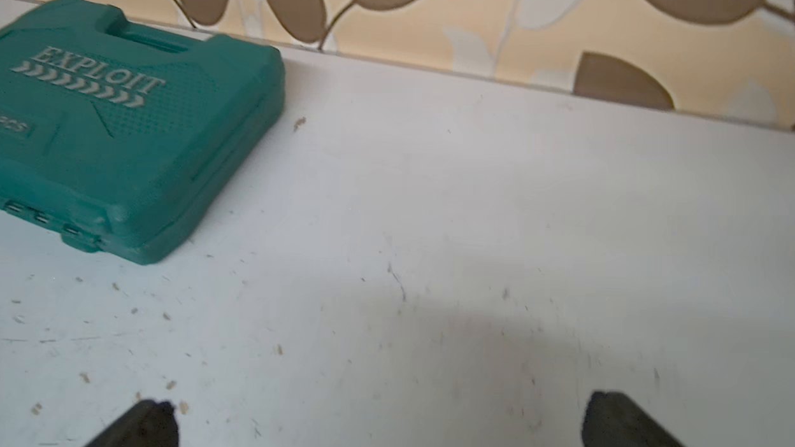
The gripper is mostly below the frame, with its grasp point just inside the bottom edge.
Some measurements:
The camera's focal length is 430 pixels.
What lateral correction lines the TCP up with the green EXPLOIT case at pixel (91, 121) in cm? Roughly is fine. Just about 20 cm to the left.
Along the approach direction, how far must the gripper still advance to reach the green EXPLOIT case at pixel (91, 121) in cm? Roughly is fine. Around 22 cm forward.
